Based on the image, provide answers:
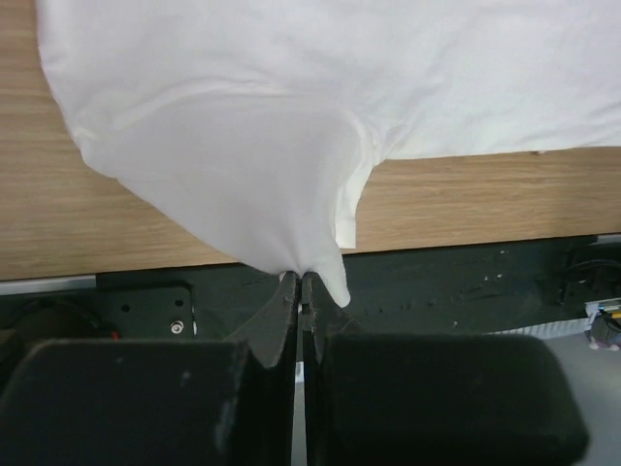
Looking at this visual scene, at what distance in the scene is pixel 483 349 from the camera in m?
0.034

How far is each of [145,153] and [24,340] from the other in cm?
14.2

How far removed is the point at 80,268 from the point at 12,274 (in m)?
0.044

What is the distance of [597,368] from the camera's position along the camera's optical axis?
51.7 centimetres

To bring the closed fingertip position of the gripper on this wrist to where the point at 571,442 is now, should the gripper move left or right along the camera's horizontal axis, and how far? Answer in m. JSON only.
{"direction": "right", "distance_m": 0.023}

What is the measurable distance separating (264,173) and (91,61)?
13.4 cm

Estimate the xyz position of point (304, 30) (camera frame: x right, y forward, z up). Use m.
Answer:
(-0.005, 0.278, 0.150)

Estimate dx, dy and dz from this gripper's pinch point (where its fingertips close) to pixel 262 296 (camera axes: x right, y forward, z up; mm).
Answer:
(-40, 185, -36)

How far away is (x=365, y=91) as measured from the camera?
0.306 m

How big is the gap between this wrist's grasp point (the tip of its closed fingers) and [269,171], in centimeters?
14.4

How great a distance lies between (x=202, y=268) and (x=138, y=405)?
0.294 meters

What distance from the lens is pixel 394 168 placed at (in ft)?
1.105

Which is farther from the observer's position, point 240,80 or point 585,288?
point 585,288

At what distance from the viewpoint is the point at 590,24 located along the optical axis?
13.78 inches

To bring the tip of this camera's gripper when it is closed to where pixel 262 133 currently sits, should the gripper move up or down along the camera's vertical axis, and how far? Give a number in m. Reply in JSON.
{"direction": "up", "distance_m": 0.093}

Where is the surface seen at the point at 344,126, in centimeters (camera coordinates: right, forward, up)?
(2.6, 29.8, 8.5)

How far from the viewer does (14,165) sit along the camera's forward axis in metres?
0.256

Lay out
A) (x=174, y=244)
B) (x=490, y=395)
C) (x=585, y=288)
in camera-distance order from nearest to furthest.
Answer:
(x=490, y=395), (x=174, y=244), (x=585, y=288)

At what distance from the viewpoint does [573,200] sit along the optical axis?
16.07 inches

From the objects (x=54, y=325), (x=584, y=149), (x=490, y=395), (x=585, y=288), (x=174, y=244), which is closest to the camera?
(x=490, y=395)

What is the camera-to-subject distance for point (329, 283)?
15.7cm

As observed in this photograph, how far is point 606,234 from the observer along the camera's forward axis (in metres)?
0.441

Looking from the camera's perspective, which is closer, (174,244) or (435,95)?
(174,244)

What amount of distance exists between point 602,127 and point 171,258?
1.432 ft

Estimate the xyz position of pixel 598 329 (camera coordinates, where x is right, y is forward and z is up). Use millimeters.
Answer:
(364, 478, -120)

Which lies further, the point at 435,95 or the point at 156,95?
the point at 435,95

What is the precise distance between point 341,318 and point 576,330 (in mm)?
506
